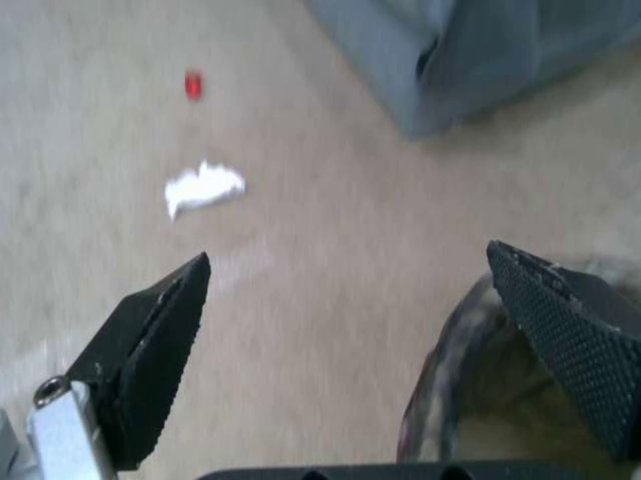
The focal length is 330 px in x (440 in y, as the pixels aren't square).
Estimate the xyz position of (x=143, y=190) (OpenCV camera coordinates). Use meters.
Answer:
(-0.282, -0.066, 0.523)

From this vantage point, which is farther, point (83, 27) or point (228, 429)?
point (83, 27)

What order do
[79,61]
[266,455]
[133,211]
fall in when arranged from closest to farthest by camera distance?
[266,455] < [133,211] < [79,61]

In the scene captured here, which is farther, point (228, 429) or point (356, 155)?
point (356, 155)

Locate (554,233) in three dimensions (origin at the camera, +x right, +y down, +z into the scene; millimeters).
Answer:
(395, -14, 547)

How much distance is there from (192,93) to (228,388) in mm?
466

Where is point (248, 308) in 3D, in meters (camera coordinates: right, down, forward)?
(-0.096, 0.064, 0.439)

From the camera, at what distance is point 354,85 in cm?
70.5

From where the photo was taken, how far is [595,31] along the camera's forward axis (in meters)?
0.551

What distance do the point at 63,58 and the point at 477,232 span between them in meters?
0.841

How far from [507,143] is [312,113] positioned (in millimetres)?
391

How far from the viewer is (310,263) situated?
48.2 centimetres

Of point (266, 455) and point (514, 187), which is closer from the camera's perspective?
point (266, 455)

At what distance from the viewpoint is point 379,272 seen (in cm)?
48.1

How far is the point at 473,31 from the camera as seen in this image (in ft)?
1.353

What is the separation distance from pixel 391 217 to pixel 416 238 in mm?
47

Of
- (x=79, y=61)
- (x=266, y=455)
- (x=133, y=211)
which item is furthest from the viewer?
(x=79, y=61)

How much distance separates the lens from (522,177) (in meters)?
0.605

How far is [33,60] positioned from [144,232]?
1.465 ft

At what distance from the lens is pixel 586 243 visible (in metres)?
0.547

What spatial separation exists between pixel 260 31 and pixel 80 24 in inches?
15.71

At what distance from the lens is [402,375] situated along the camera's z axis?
41.1 centimetres

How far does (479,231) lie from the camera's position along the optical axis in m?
0.537
